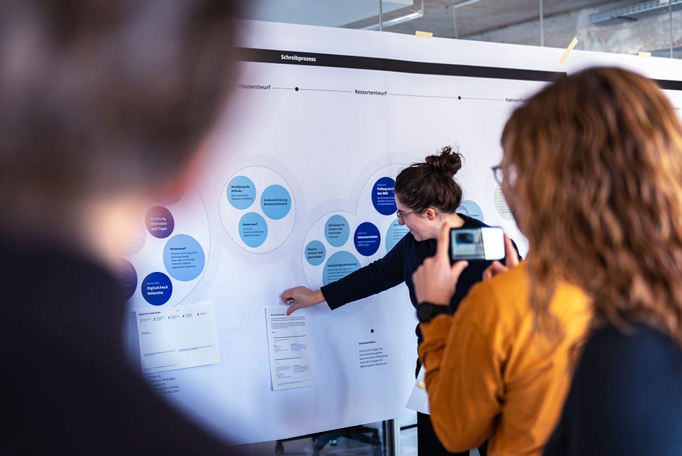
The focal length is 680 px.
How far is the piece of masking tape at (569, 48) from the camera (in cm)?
372.3
